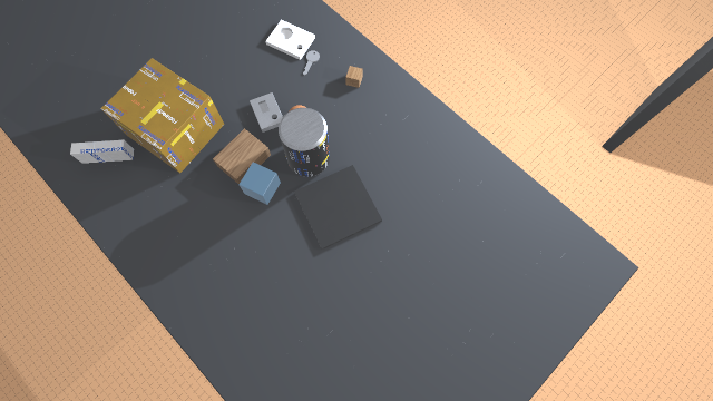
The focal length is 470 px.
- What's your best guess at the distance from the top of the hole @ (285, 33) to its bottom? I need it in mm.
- Approx. 8mm
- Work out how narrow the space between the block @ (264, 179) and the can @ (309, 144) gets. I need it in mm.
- Approx. 29mm
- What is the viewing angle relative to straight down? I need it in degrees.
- Approx. 19°
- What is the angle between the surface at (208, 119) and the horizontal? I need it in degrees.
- Approx. 90°
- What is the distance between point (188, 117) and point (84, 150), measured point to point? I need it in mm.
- Approx. 196mm
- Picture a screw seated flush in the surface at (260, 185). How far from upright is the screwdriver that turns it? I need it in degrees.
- Approx. 1°
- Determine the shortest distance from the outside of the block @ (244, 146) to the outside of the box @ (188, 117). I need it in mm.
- Approx. 42mm
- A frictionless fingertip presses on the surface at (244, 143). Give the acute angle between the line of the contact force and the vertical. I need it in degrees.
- Approx. 0°
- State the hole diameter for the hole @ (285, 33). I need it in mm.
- Approx. 29mm
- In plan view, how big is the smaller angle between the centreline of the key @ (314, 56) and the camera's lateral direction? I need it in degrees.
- Approx. 60°
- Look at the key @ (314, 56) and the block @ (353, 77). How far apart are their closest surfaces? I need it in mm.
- Approx. 66mm
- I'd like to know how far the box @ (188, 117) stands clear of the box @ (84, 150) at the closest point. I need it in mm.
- Approx. 13mm
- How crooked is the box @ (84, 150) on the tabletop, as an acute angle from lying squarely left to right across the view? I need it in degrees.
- Approx. 4°
